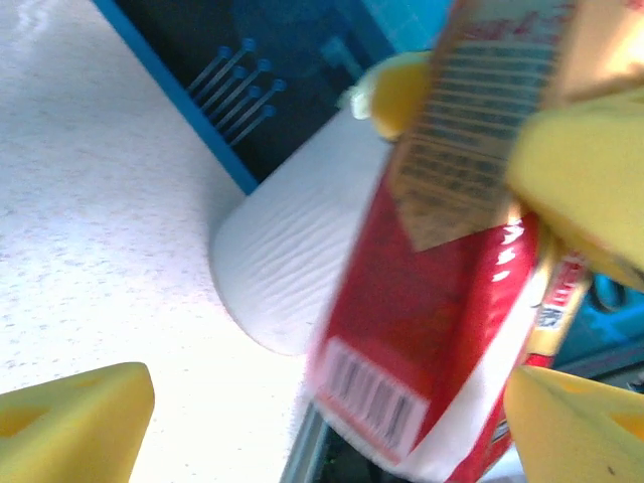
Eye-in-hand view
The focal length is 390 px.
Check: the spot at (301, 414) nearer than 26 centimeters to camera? nope
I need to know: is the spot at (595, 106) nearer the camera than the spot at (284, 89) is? yep
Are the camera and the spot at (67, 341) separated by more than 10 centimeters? yep
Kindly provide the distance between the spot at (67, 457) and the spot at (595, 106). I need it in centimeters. 12.0
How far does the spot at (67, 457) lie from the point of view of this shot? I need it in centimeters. 6.7
